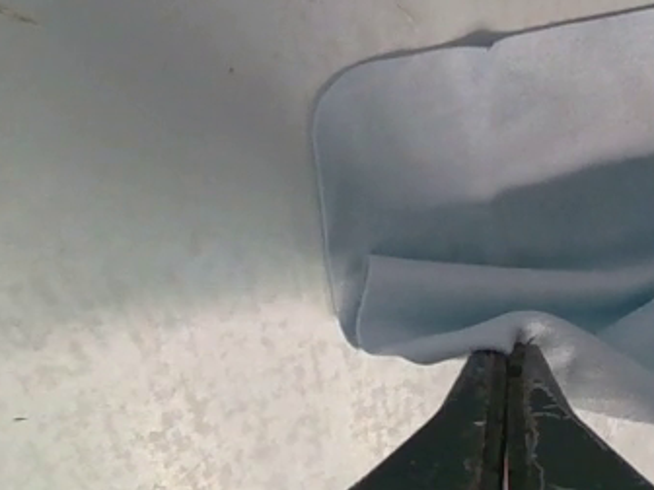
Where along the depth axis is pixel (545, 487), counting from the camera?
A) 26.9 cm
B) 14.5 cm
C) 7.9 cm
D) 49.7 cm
C
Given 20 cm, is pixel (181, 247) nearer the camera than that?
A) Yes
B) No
A
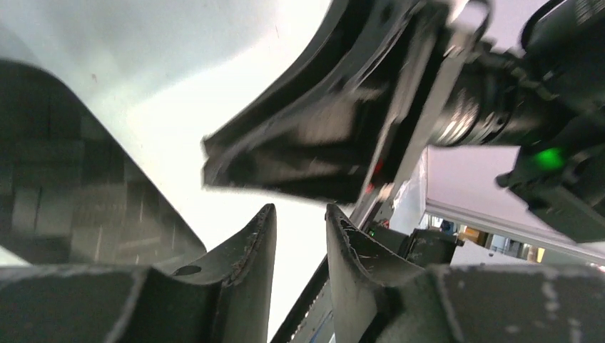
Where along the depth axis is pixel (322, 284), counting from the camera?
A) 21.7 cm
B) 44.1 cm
B
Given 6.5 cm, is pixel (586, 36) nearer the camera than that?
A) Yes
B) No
B
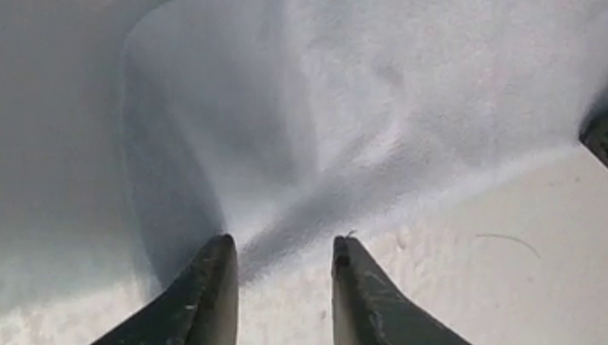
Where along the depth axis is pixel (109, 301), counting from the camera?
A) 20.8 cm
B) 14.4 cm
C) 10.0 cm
B
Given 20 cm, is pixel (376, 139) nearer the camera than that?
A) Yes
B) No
A
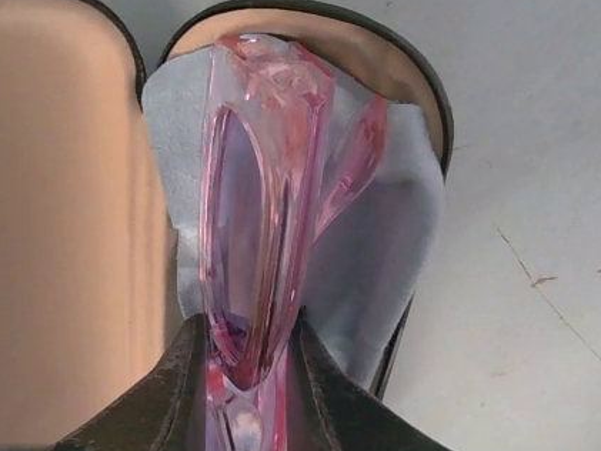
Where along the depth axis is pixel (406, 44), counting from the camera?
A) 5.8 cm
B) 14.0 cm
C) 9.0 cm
B
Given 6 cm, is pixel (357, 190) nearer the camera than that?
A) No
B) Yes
A
